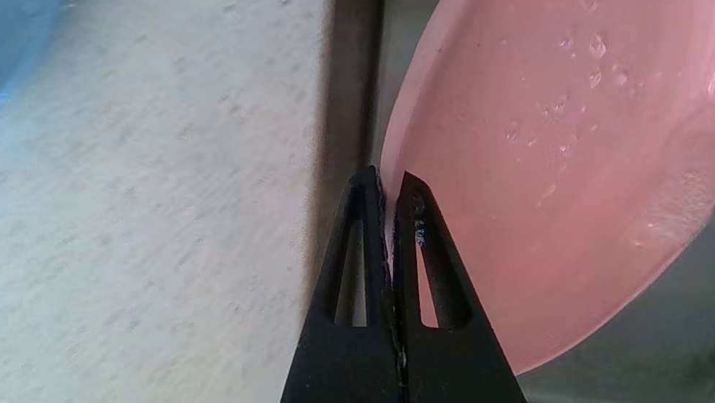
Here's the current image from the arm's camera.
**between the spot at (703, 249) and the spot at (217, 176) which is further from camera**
the spot at (703, 249)

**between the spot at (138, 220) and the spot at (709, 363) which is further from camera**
the spot at (709, 363)

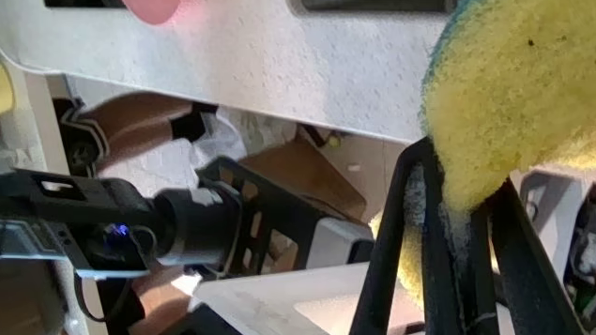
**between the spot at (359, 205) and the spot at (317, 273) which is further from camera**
the spot at (359, 205)

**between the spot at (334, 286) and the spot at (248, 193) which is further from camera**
the spot at (248, 193)

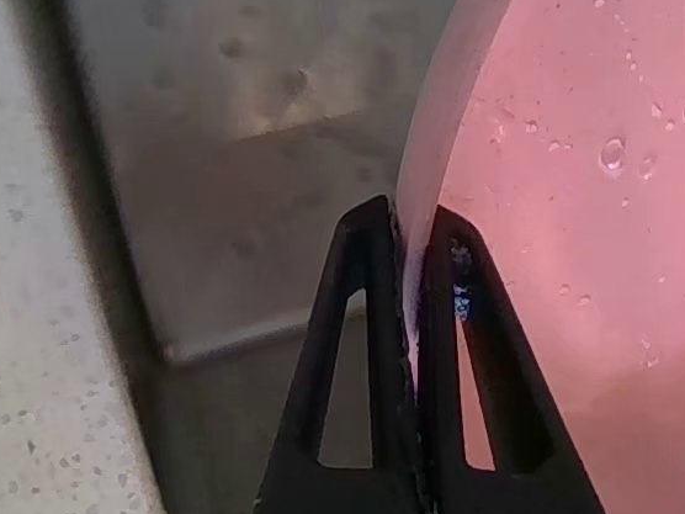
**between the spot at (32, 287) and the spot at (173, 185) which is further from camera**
the spot at (173, 185)

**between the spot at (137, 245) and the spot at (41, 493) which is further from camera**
the spot at (137, 245)

